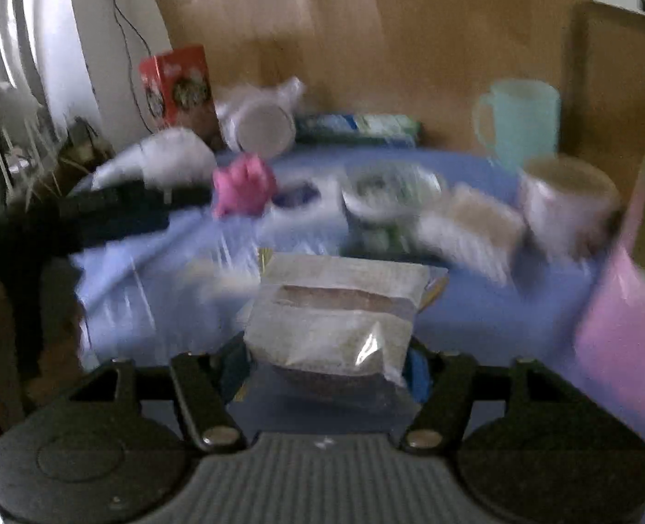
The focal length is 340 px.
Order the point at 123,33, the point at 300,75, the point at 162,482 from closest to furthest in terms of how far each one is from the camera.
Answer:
the point at 162,482 → the point at 300,75 → the point at 123,33

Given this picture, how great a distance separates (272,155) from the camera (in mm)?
424

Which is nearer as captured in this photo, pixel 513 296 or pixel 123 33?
pixel 513 296

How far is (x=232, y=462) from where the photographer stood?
0.165 feet

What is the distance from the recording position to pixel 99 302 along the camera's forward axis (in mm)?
235

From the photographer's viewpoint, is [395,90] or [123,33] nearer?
[395,90]

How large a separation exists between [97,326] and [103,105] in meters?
0.678

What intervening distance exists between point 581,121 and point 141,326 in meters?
0.509

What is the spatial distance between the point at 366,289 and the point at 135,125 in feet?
2.741

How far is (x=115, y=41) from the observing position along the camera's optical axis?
1.879ft

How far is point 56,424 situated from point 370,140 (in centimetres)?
43.2

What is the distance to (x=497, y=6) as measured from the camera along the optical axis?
0.304 metres

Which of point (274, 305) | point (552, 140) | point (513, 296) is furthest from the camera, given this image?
point (552, 140)

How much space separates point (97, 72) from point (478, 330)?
2.837 ft

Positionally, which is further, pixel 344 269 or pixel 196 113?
pixel 196 113

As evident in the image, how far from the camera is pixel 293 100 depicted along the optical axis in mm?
451

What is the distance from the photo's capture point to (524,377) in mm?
74

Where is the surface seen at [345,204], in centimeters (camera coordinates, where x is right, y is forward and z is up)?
(1.8, 27.3, 4.6)

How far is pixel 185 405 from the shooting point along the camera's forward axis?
66 mm

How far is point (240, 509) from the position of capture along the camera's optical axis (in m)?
0.040

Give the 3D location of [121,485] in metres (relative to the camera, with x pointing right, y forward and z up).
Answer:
(-0.032, 0.039, -0.036)

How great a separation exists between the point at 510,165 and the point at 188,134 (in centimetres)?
38.4

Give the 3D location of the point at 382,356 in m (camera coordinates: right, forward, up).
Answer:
(0.019, 0.108, -0.031)
